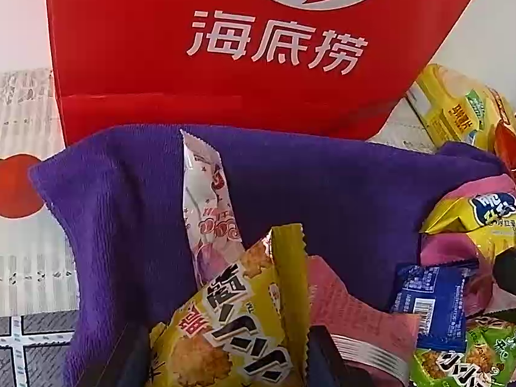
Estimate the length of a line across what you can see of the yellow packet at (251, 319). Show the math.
Real size ≈ 4.3 cm
Opposite edges: (171, 319), (308, 319)
Size in the image = 308 - 171 = 137 px
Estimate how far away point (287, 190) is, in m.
0.219
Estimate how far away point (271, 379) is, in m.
0.107
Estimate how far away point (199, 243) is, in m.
0.169
